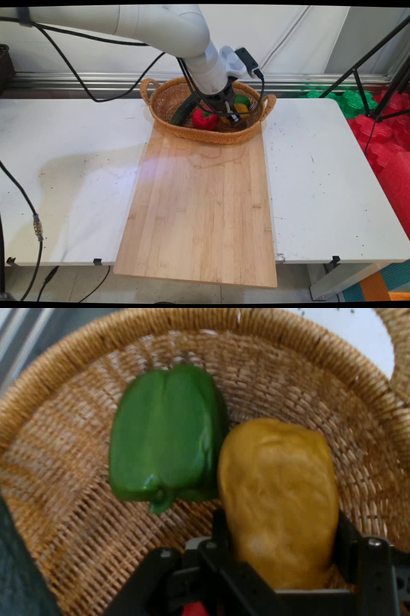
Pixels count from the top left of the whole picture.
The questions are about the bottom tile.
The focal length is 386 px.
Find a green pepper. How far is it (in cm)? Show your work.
Pixel: (167, 439)
Edge pixels: (156, 514), (181, 364)
Size in the image = √((181 − 156)² + (514 − 364)²) = 152 px
Actual size ≈ 8.9 cm
Distance = focal length × actual size / size in the image = 386 × 8.9 / 152 = 22.6 cm
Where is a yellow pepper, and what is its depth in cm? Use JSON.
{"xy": [278, 494], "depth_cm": 15.6}
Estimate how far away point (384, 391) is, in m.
0.187
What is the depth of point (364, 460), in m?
0.224
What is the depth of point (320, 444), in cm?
16.5
